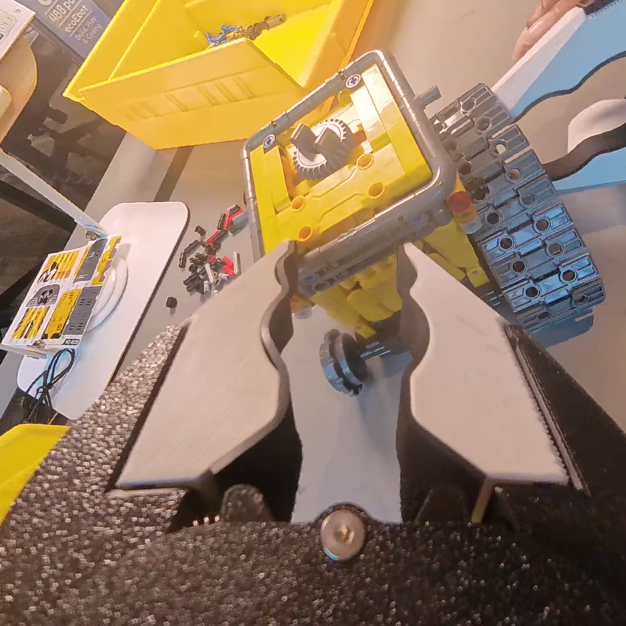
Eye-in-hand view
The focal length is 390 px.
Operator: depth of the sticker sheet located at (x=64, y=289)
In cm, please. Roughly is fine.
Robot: 48 cm
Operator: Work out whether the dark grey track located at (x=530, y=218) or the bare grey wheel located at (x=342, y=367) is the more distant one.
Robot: the bare grey wheel
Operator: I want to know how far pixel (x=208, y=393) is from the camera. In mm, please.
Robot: 81 mm
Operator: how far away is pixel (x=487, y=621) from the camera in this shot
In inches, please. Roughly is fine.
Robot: 2 in
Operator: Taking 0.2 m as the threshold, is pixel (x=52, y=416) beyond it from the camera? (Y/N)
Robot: Y
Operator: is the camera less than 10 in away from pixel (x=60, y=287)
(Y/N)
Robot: N
